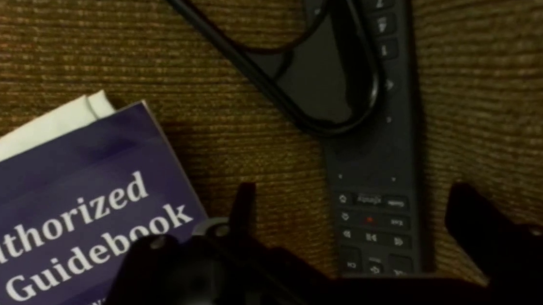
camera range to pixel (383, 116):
0.146 meters
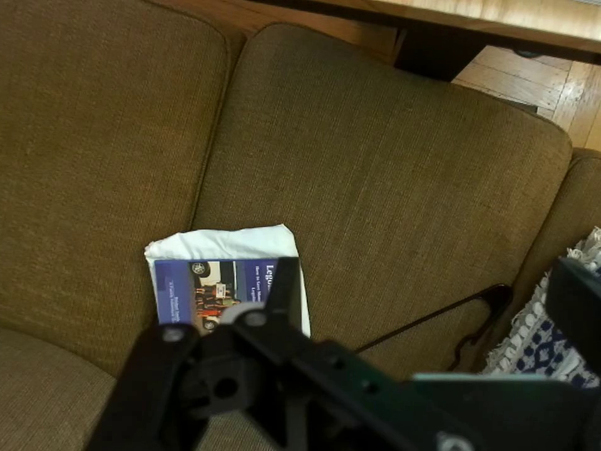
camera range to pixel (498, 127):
0.679 meters
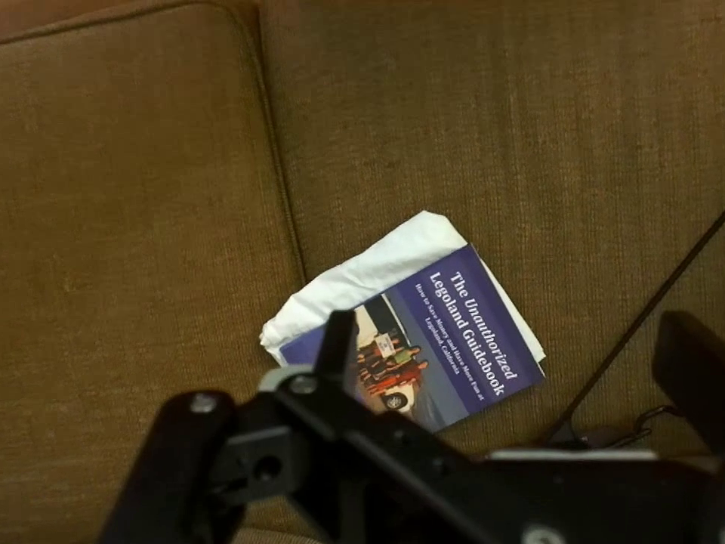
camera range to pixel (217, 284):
0.622 meters
